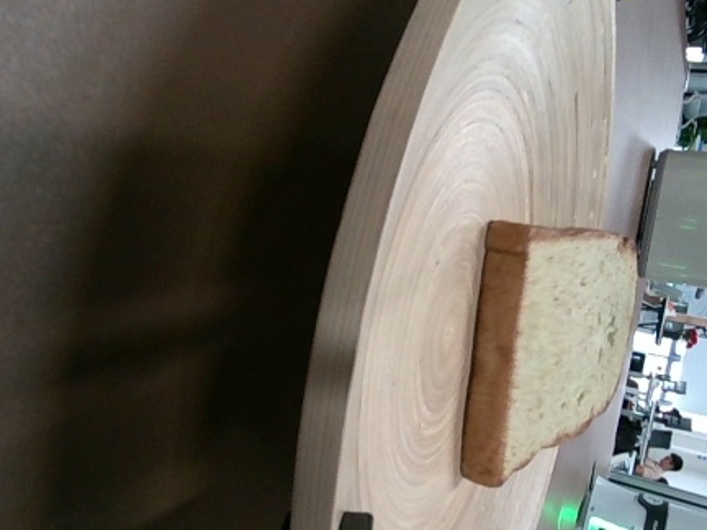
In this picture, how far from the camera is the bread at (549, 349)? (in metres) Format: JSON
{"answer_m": 0.287}
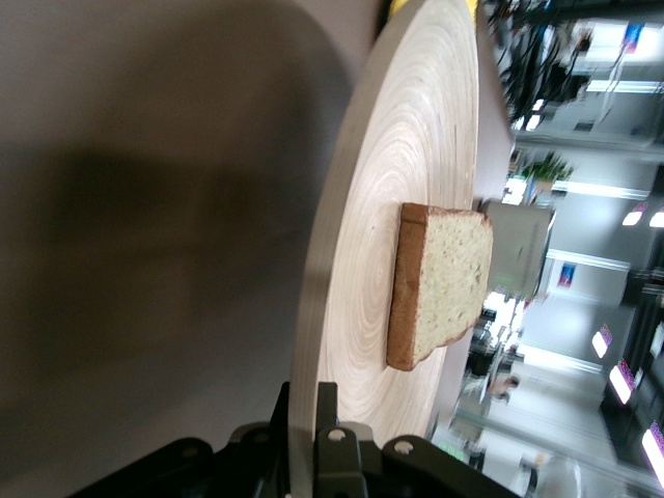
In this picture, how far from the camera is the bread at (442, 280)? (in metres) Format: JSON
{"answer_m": 0.296}
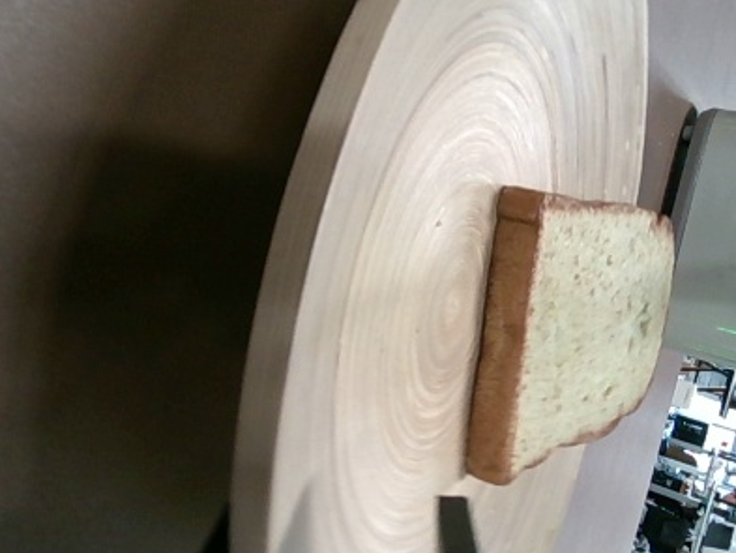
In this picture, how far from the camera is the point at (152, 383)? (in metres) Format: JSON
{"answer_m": 0.166}
